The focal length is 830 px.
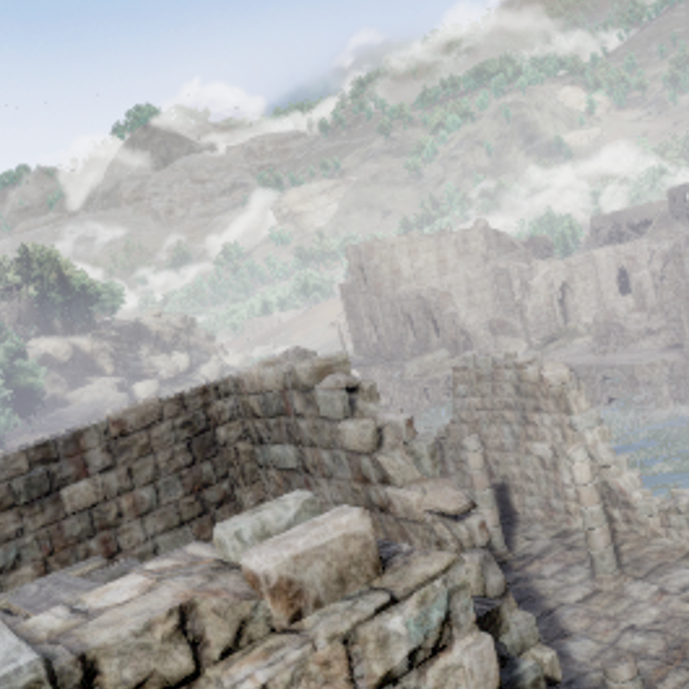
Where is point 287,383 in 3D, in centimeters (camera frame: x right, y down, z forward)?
(-77, 57, 1279)

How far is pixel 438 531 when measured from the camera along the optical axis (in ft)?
34.5

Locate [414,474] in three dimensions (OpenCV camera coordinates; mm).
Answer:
(999, 1714, 11141)

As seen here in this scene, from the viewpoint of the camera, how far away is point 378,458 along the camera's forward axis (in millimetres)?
11185

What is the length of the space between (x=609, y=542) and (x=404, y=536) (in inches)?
352

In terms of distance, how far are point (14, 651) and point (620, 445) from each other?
134 ft

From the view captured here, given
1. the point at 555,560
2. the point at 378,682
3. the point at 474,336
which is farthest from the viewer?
the point at 474,336

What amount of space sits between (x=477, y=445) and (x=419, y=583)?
17398 millimetres

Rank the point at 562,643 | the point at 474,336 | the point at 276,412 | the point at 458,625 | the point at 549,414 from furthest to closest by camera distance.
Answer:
the point at 474,336 > the point at 549,414 > the point at 562,643 > the point at 276,412 > the point at 458,625

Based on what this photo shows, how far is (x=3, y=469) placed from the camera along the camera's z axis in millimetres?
12630

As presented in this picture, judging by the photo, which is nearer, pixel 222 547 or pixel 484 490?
pixel 222 547

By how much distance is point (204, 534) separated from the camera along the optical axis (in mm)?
14155

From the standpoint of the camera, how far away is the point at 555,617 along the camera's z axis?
17.9 metres

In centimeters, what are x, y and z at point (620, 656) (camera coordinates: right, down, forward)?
(531, 593, 1559)

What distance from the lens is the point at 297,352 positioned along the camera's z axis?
505 inches

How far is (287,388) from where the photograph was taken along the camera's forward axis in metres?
12.8

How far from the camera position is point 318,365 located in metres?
12.2

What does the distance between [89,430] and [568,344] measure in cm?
5642

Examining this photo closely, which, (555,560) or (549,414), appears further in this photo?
(549,414)

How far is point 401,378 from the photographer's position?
7490 centimetres

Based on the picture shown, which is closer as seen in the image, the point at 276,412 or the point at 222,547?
the point at 222,547

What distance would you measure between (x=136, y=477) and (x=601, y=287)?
66959 mm

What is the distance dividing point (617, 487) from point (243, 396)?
37.1ft
